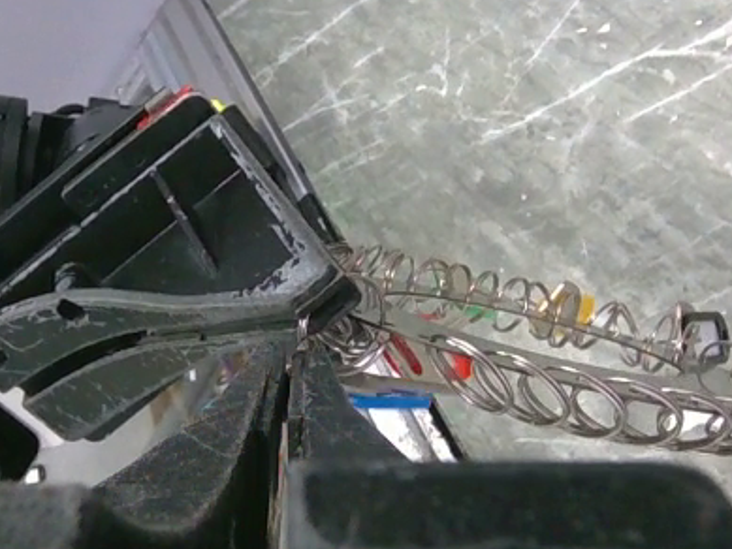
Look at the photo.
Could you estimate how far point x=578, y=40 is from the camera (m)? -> Close to 0.426 meters.
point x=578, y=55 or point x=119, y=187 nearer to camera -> Point x=119, y=187, by the look of it.
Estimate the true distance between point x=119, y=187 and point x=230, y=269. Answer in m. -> Roughly 0.056 meters in a straight line.
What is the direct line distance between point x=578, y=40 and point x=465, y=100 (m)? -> About 0.076 meters apart.
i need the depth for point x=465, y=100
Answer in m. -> Roughly 0.469 meters from the viewpoint.
